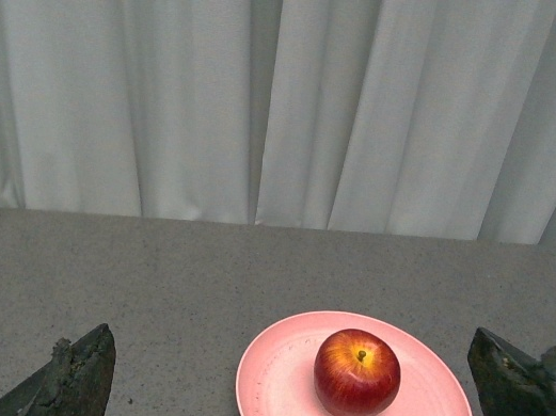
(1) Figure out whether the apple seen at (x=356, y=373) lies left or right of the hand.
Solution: I'd say right.
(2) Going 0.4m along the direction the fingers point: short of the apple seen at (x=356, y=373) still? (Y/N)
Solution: N.
